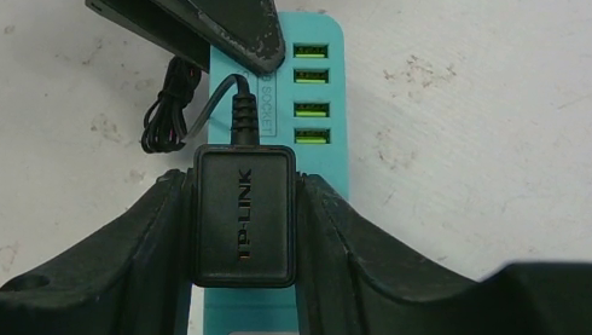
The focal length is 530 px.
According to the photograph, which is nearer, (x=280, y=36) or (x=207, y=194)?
(x=207, y=194)

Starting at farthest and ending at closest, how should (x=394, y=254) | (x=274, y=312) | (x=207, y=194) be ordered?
(x=274, y=312) → (x=207, y=194) → (x=394, y=254)

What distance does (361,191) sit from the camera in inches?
10.34

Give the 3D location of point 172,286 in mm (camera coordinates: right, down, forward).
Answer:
(-27, 25, 114)

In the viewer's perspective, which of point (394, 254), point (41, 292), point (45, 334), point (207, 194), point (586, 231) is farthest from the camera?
point (586, 231)

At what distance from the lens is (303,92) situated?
184 millimetres

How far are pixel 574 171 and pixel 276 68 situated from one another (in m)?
0.17

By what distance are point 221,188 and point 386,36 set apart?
0.650 feet

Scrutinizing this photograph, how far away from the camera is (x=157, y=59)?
29.3cm

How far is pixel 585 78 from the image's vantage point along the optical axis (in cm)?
28.5

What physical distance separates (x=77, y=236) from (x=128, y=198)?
0.03 m

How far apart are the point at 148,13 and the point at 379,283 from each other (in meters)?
0.17

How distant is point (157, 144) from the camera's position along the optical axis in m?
0.23

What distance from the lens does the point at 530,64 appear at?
0.946 feet

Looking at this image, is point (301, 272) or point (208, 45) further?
point (208, 45)

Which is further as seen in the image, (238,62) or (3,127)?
(3,127)

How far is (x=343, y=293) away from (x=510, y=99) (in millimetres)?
230

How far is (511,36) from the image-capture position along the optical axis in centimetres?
29.5

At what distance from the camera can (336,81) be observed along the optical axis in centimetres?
18.6

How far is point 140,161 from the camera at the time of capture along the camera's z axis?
27.0 cm

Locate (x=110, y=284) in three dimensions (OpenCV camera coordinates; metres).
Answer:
(-0.025, 0.016, 0.071)

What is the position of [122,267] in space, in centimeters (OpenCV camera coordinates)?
(-2.6, 1.5, 7.9)

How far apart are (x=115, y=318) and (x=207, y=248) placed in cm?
5.8
